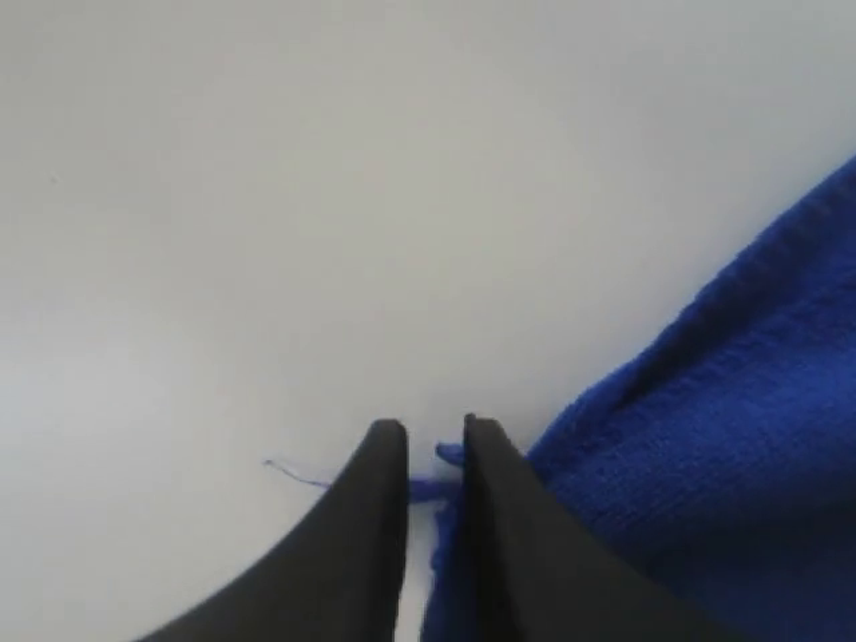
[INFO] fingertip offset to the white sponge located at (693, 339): Not in the image
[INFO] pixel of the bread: No bread visible
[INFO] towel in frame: Yes
